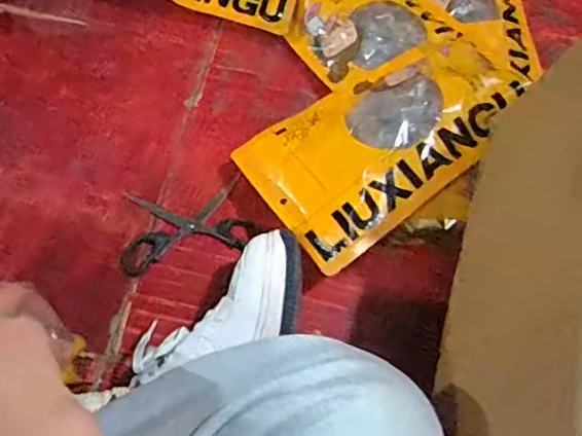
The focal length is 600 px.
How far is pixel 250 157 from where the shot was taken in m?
0.60

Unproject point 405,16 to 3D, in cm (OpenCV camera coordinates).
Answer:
(12.7, -22.2, 66.0)

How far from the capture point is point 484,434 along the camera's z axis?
1.165 feet

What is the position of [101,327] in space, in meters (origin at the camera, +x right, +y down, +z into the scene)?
(-0.178, 0.103, 0.559)

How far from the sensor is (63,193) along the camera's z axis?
0.63 meters

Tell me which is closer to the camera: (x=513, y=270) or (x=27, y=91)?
(x=513, y=270)

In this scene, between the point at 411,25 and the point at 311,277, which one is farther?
the point at 411,25

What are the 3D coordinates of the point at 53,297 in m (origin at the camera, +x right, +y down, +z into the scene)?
(-0.229, 0.077, 0.575)

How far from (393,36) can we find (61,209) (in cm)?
39.9

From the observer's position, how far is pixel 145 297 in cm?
57.2

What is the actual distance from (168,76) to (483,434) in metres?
0.52

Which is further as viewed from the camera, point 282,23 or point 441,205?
point 282,23

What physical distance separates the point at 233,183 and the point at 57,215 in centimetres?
18.6

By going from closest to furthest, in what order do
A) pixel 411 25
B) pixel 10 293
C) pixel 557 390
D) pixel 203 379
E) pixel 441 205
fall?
1. pixel 557 390
2. pixel 203 379
3. pixel 10 293
4. pixel 441 205
5. pixel 411 25

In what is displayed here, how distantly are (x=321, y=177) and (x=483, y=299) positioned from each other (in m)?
0.20

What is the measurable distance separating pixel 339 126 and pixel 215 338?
9.41 inches

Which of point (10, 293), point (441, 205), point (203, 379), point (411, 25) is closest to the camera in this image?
point (203, 379)

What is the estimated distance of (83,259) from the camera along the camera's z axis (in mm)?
594

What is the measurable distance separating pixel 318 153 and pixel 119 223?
0.22 meters

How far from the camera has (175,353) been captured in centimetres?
47.8

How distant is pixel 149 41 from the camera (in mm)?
721

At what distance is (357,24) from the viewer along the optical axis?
66.1cm

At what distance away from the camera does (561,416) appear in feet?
0.99
